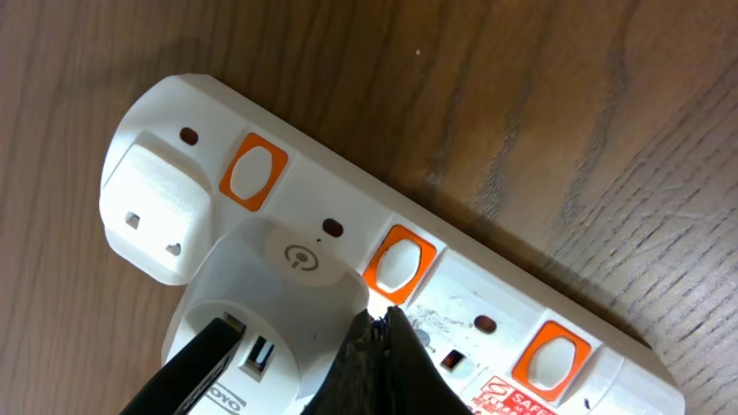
**Question:** If the robot shifts sideways to the camera's left, does it go away from or toward the white power strip?
**Answer:** toward

**Question:** Is it true that the white power strip is anywhere but the left half of the image?
**Answer:** no

